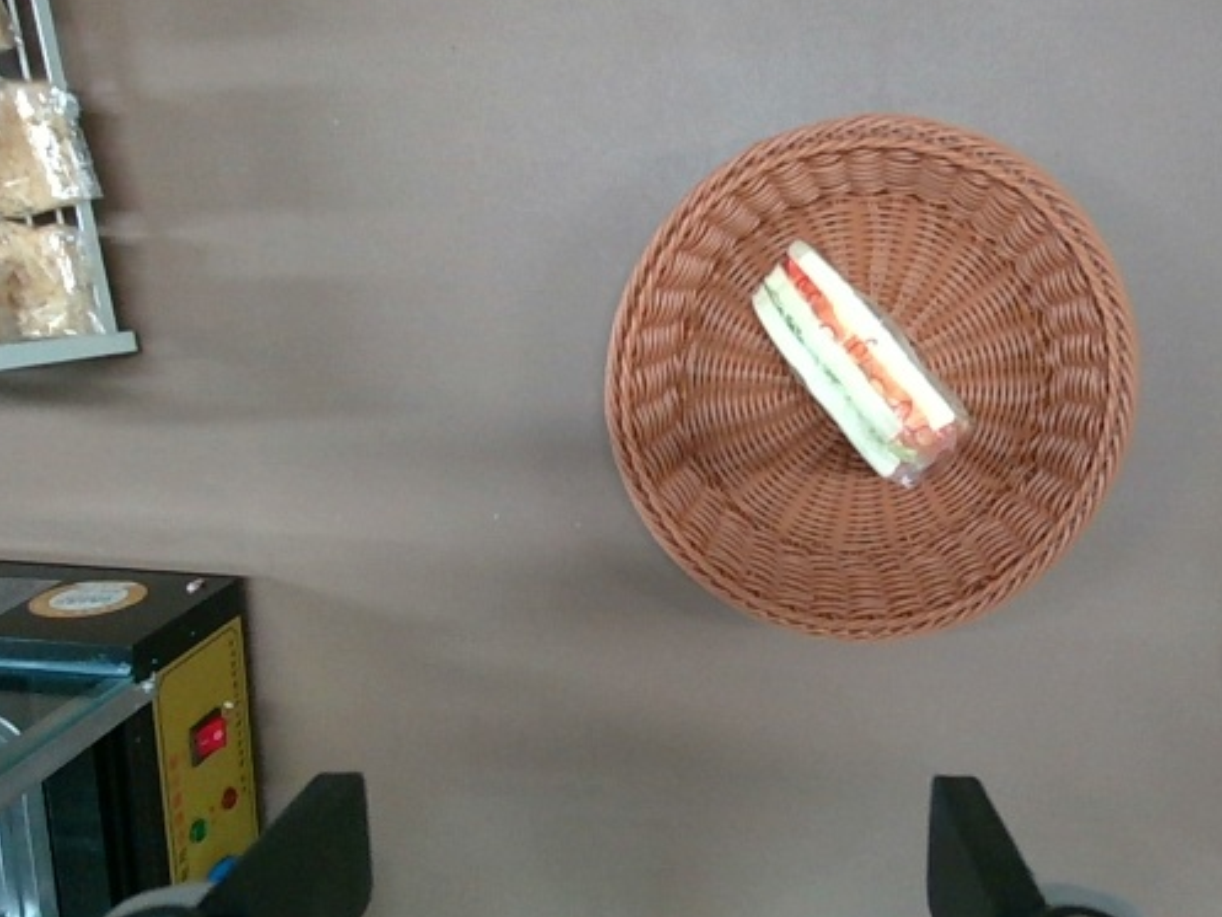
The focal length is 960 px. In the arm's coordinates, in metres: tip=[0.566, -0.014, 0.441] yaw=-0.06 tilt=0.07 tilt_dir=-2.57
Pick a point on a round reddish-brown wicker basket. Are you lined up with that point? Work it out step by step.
Round reddish-brown wicker basket: pixel (672, 448)
Going straight down, the gripper lands at: (740, 425)
Error right in the picture ≈ -0.041 m
Error up in the picture ≈ -0.012 m
Picture right, in the arm's axes = (cos(yaw), sin(yaw)) = (cos(-0.06), sin(-0.06)) = (0.998, -0.060)
Picture up, in the arm's axes = (-sin(yaw), cos(yaw)) = (0.060, 0.998)
Move = error right * picture right + error up * picture up = -0.041 * (0.998, -0.060) + (-0.012) * (0.060, 0.998) = (-0.042, -0.010) m
Target = tip + move = (0.566, -0.014) + (-0.042, -0.010) = (0.524, -0.024) m
Length of the move = sqrt((-0.042)^2 + (-0.010)^2) = 0.043 m
Lined up (within 0.02 m)? 0.043 >= 0.02, so no
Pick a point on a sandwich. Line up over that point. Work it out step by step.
Sandwich: pixel (856, 362)
Going straight down, the gripper lands at: (740, 425)
Error right in the picture ≈ 0.062 m
Error up in the picture ≈ 0.045 m
Picture right, in the arm's axes = (cos(yaw), sin(yaw)) = (cos(-0.06), sin(-0.06)) = (0.998, -0.060)
Picture up, in the arm's axes = (-sin(yaw), cos(yaw)) = (0.060, 0.998)
Move = error right * picture right + error up * picture up = 0.062 * (0.998, -0.060) + 0.045 * (0.060, 0.998) = (0.065, 0.041) m
Target = tip + move = (0.566, -0.014) + (0.065, 0.041) = (0.631, 0.027) m
Length of the move = sqrt(0.065^2 + 0.041^2) = 0.077 m
Lined up already (within 0.02 m)? 0.077 >= 0.02, so no
